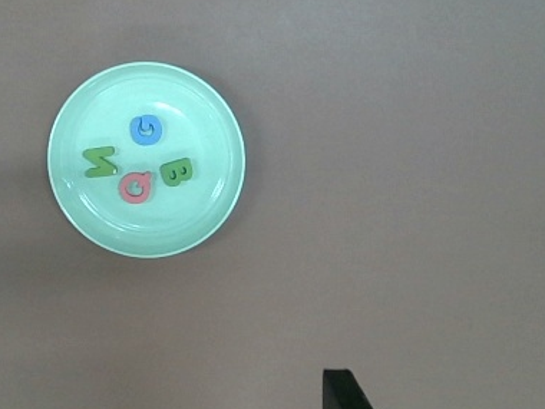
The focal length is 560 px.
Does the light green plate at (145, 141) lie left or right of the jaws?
left
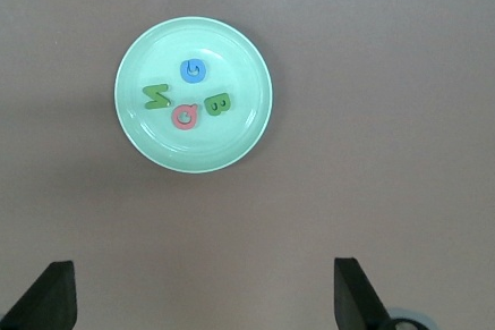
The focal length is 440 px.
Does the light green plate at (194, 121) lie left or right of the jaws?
left
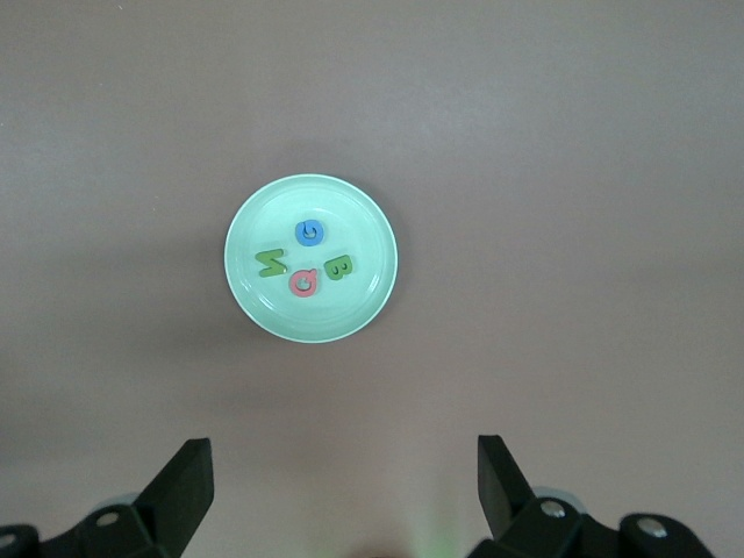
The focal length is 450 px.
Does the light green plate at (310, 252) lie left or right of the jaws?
left
